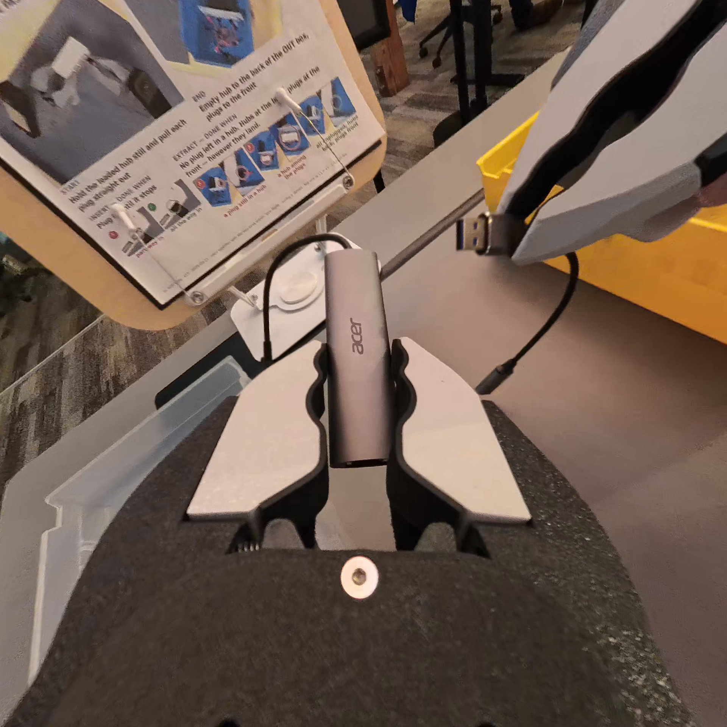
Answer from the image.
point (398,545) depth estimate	26 cm
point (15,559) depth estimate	39 cm
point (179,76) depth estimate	25 cm
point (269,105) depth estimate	28 cm
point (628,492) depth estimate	22 cm
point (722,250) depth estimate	20 cm
